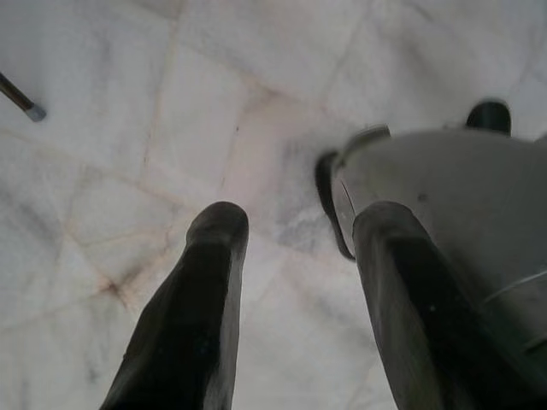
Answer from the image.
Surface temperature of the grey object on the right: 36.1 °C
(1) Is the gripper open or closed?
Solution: The gripper is open.
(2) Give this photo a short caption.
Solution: Gripper above a marble floor
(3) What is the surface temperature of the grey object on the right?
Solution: Its surface temperature is 36.1 °C.
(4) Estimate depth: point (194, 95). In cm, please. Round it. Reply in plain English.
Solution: 56 centimeters or so.
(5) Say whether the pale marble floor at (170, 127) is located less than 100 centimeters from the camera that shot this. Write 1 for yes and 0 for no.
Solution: 1
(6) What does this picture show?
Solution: Two dark gripper fingers point down over a pale, veined marble floor, with a smooth grey object with dark parts on the right and the tip of a thin dark rod at the upper left.
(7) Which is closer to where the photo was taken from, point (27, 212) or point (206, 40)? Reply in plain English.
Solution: Point (206, 40) is the nearer one.
